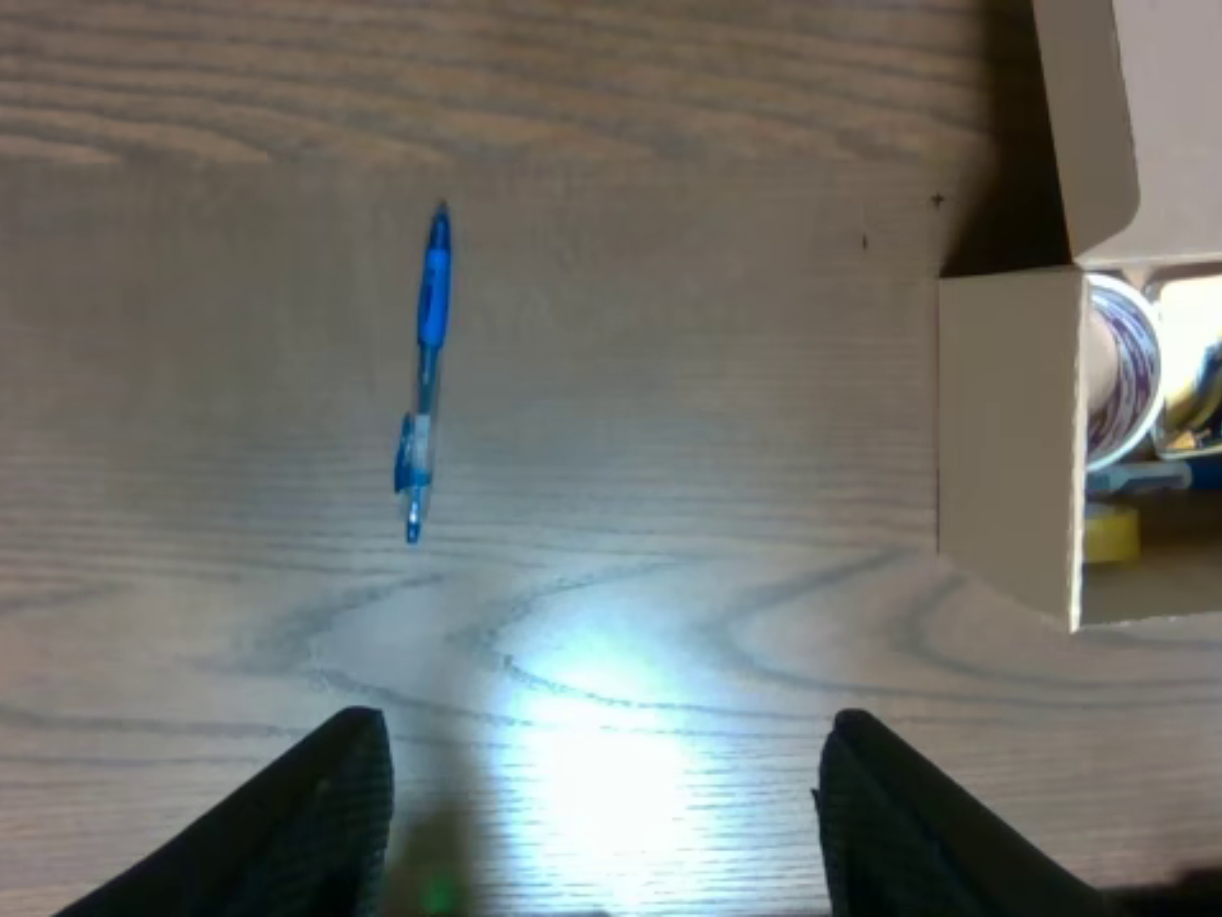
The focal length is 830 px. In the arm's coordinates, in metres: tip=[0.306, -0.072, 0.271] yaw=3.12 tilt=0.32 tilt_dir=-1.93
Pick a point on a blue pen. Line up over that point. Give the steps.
Blue pen: pixel (416, 457)
Spot straight below the gripper: (525, 436)
Error right in the picture ≈ -0.048 m
Error up in the picture ≈ -0.009 m
Picture right, in the arm's axes = (cos(yaw), sin(yaw)) = (cos(3.12), sin(3.12)) = (-1.000, 0.022)
Picture up, in the arm's axes = (-sin(yaw), cos(yaw)) = (-0.022, -1.000)
Move = error right · picture right + error up · picture up = -0.048 · (-1.000, 0.022) + (-0.009) · (-0.022, -1.000) = (0.048, 0.008) m
Goal = tip + move = (0.306, -0.072) + (0.048, 0.008) = (0.354, -0.064) m
Length of the move = √(0.048² + 0.008²) = 0.049 m
Lined up already (within 0.02 m)? 0.049 ≥ 0.02, so no
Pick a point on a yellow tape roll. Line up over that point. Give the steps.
Yellow tape roll: pixel (1111, 520)
Spot straight below the gripper: (525, 436)
Error right in the picture ≈ 0.250 m
Error up in the picture ≈ -0.030 m
Picture right, in the arm's axes = (cos(yaw), sin(yaw)) = (cos(3.12), sin(3.12)) = (-1.000, 0.022)
Picture up, in the arm's axes = (-sin(yaw), cos(yaw)) = (-0.022, -1.000)
Move = error right · picture right + error up · picture up = 0.250 · (-1.000, 0.022) + (-0.030) · (-0.022, -1.000) = (-0.249, 0.035) m
Goal = tip + move = (0.306, -0.072) + (-0.249, 0.035) = (0.057, -0.037) m
Length of the move = √((-0.249)² + 0.035²) = 0.251 m
Lined up already (within 0.02 m)? 0.251 ≥ 0.02, so no
